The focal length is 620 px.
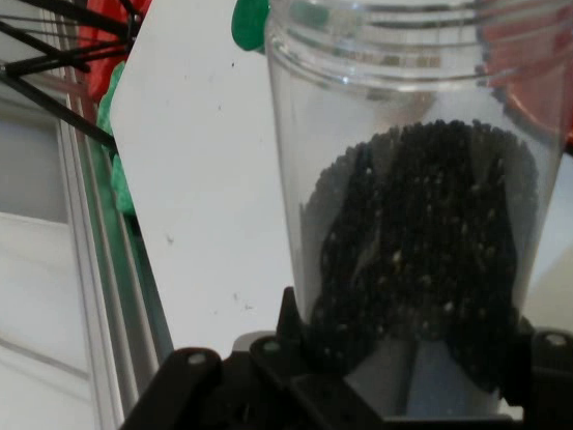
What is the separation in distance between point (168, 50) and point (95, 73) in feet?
1.457

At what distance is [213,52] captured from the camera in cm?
55.3

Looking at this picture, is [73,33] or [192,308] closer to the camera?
[192,308]

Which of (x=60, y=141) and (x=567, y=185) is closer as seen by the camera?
(x=567, y=185)

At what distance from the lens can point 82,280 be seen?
78.3cm

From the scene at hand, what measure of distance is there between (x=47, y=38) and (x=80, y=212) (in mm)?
478

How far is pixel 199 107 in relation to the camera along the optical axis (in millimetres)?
556

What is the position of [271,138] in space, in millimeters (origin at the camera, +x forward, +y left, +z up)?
(442, 10, 54)

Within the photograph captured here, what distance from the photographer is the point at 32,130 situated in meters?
1.041

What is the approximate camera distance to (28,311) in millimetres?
746

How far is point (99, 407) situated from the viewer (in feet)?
2.134

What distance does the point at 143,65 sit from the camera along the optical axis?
0.709 m

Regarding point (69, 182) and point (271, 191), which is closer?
point (271, 191)

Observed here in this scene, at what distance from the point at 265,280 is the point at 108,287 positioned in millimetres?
369

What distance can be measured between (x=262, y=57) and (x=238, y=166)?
85 millimetres

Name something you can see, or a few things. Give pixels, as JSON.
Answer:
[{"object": "clear plastic jar", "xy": [423, 198]}]

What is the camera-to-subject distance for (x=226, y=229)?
474mm

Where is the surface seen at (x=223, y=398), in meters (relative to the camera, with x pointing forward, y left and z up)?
(0.131, 0.013, -0.038)
